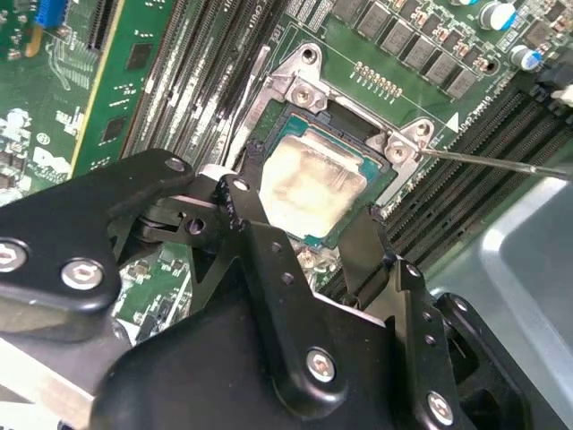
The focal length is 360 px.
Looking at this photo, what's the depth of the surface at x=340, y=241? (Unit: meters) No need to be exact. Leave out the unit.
0.15

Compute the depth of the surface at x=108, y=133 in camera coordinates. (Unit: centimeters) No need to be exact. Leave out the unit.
13

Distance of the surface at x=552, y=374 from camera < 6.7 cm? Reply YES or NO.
NO

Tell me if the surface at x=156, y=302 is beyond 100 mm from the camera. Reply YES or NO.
YES

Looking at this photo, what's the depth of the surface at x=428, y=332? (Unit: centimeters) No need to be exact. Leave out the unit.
9

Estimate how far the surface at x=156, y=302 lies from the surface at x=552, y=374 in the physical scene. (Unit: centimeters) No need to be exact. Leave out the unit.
19

